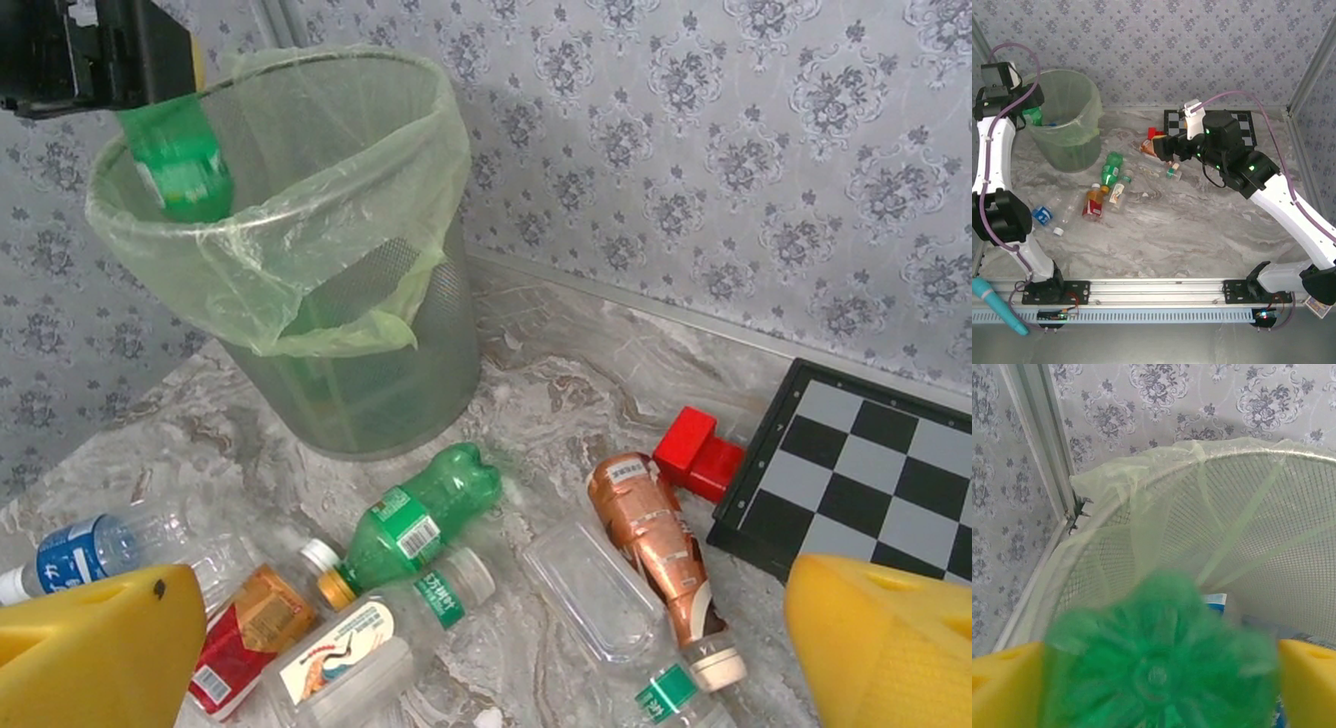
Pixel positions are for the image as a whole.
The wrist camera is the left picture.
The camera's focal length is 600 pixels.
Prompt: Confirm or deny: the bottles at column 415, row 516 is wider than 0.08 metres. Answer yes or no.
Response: no

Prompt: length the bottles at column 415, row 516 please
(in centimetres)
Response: I make the bottles at column 415, row 516 about 14.0 centimetres.

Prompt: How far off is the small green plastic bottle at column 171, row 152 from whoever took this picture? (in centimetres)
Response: 40.6 centimetres or so.

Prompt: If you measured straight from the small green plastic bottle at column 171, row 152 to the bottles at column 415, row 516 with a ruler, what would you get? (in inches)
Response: They're about 12.3 inches apart.

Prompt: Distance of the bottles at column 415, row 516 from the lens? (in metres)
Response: Depth: 0.448 metres.

